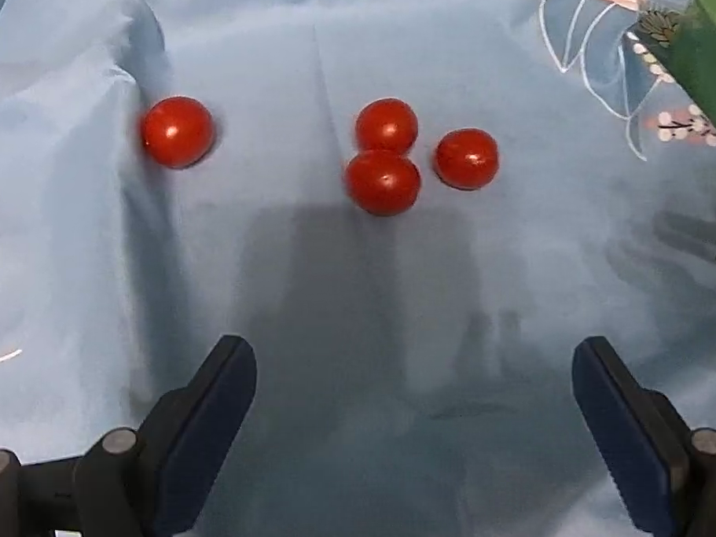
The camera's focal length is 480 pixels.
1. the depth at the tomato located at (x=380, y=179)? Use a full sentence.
Seen from the camera, the tomato located at (x=380, y=179) lies at a depth of 18.5 cm.
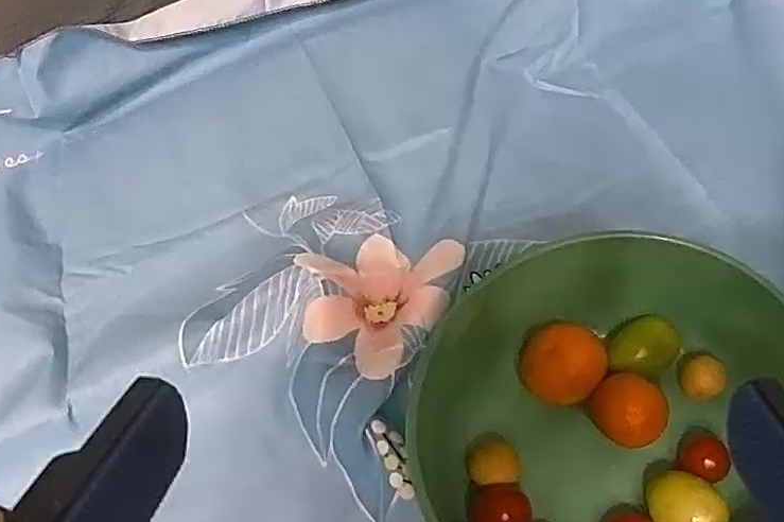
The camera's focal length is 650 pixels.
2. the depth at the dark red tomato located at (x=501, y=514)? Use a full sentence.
Seen from the camera, the dark red tomato located at (x=501, y=514) lies at a depth of 29.0 cm.
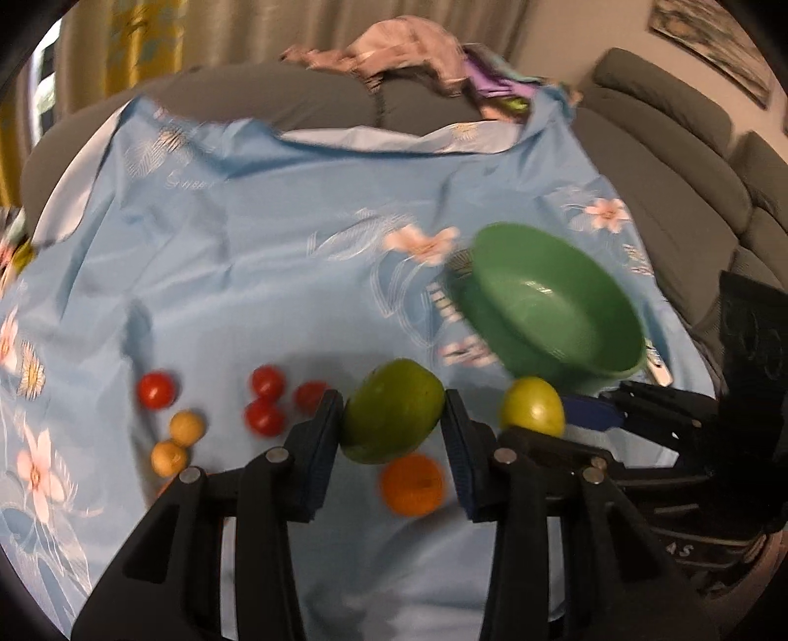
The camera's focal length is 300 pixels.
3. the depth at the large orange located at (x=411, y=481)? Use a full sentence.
Seen from the camera, the large orange located at (x=411, y=481) lies at a depth of 16.0 cm.
